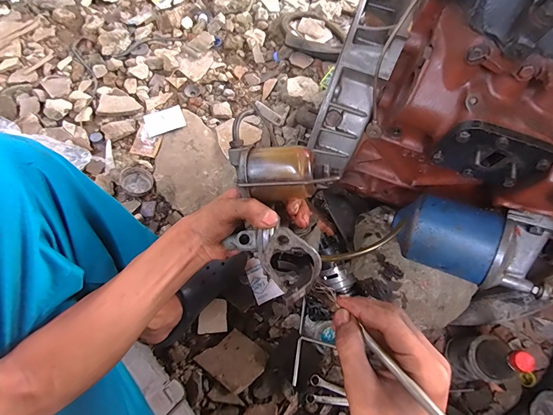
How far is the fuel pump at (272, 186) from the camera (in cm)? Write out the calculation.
Opposite edges: (248, 110), (292, 304)
Physical span ~ 18.9 cm
Span in pixels = sqrt((292 - 248)**2 + (304 - 110)**2) = 199 px
Focal length ~ 320 px
Depth = focal length * physical span / span in pixels = 320 * 18.9 / 199 = 30.4 cm
